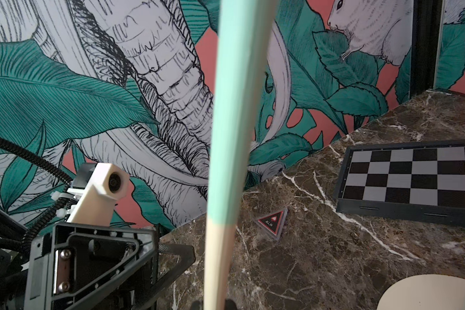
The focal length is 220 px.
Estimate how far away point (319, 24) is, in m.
0.421
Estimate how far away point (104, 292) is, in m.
0.147
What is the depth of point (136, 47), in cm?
39.0
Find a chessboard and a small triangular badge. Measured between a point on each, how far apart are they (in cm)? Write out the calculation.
Chessboard: at (426, 181), depth ≈ 31.3 cm
Small triangular badge: at (272, 222), depth ≈ 42.9 cm
Offset across the image ≈ 20.2 cm
Depth offset = 42.9 − 31.3 = 11.6 cm
Total distance = √(offset across the image² + depth offset²) = √(20.2² + 11.6²) = 23.3 cm
